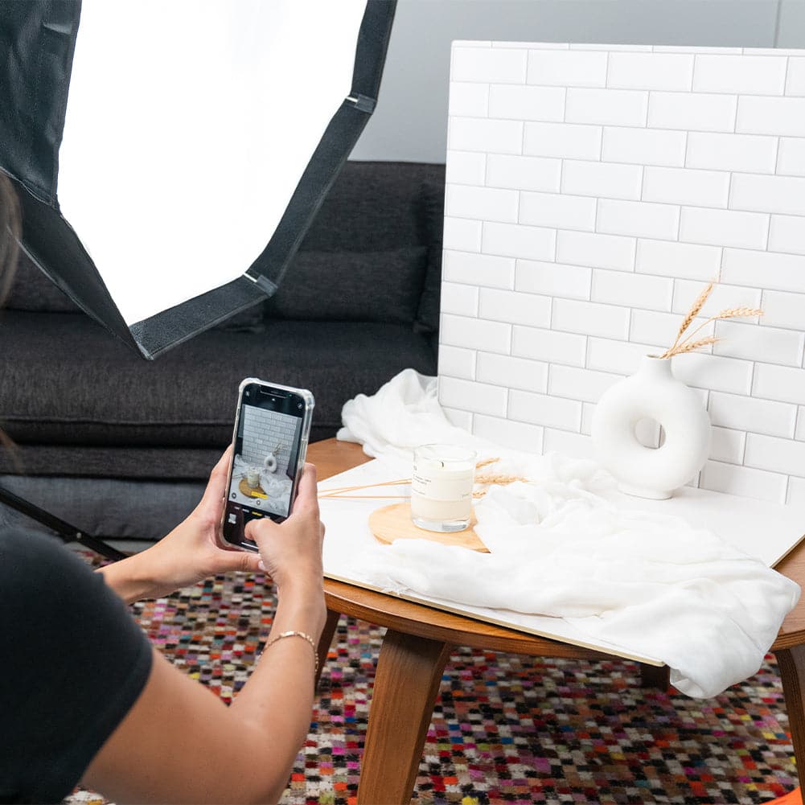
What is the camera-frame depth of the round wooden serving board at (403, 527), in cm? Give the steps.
Edge pixels: (368, 525), (478, 535)
Actual size parallel to the image plane ≈ 14.6 cm
Size in the image = √((478 - 368)² + (535 - 525)²) = 110 px
Focal length ≈ 970 px
Depth = focal length × actual size / size in the image = 970 × 14.6 / 110 = 128.7 cm
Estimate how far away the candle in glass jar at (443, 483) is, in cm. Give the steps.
Edge pixels: (443, 445), (443, 532)
Actual size parallel to the image plane ≈ 11.6 cm
Size in the image = 532 - 445 = 87 px
Depth = focal length × actual size / size in the image = 970 × 11.6 / 87 = 129.3 cm
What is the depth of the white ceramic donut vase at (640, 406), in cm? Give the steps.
Edge pixels: (614, 384), (691, 483)
Actual size parallel to the image plane ≈ 19.0 cm
Size in the image = √((691 - 614)² + (483 - 384)²) = 125 px
Depth = focal length × actual size / size in the image = 970 × 19.0 / 125 = 147.4 cm
